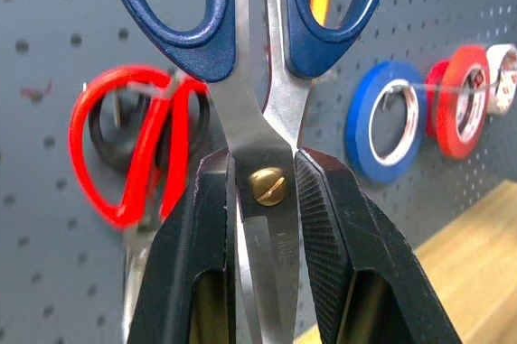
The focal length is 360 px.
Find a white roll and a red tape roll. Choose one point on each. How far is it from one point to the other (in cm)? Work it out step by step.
White roll: at (502, 55), depth ≈ 40.3 cm
Red tape roll: at (460, 114), depth ≈ 37.4 cm
Difference in the image plane ≈ 9.7 cm
Depth difference = 40.3 - 37.4 = 2.9 cm
Total distance = sqrt(difference in the image plane^2 + depth difference^2) = sqrt(9.7^2 + 2.9^2) = 10.1 cm
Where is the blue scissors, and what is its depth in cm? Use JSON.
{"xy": [212, 51], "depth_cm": 8.5}
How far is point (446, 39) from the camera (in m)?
0.37
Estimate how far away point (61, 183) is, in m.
0.20
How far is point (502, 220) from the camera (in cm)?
45.8
